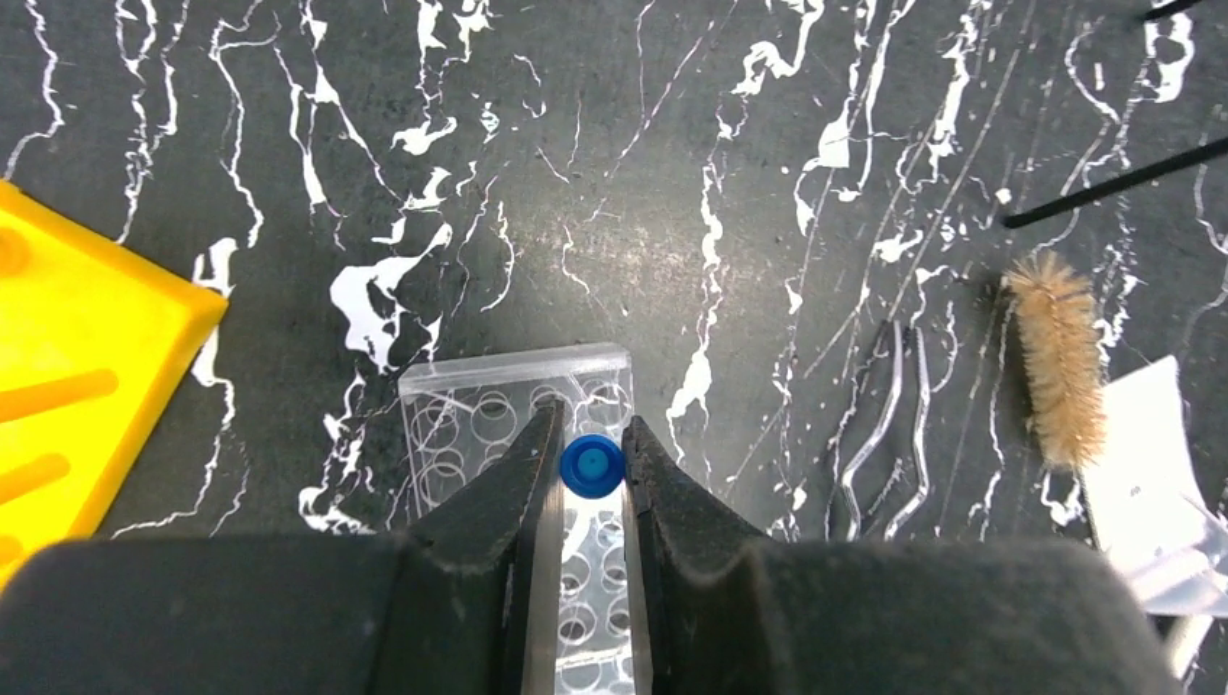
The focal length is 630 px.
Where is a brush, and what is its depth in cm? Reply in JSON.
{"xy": [1054, 303], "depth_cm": 24.7}
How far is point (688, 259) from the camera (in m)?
0.242
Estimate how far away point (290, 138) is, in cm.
21.4
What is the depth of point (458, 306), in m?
0.230
